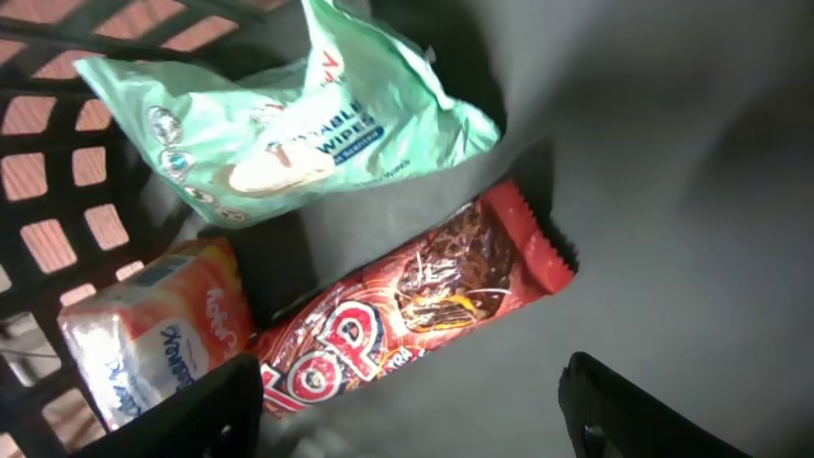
### How far past the fingertips, in the pointing direction, is the green wipes pack near (344, 121), in centimeters? Answer in JSON.
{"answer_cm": 4.4}

### How far past the fingertips, in the pointing direction, is the red snack packet near (481, 265), in centimeters? Answer in JSON.
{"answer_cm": 5.5}

### How far past the fingertips, in the pointing direction, is the orange snack pack near (150, 332), in centimeters? Answer in JSON.
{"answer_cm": 3.7}

### how do i move the hand so it points straight at the green wipes pack near (344, 121), left/right and up/down
Use centimeters. Answer in JSON. Use signs: + is right and up.
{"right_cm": -1.7, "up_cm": 4.9}

### Sideways distance, fingertips to the orange snack pack near (150, 332), in centimeters? Answer in JSON. Positive means right.
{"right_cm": -8.6}

